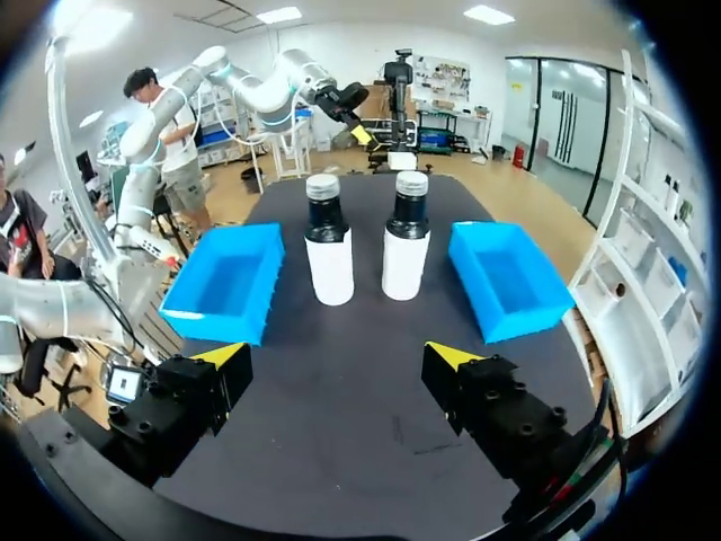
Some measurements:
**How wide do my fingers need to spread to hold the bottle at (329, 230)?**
5.8 cm

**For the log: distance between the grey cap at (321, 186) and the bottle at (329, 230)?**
5.7 cm

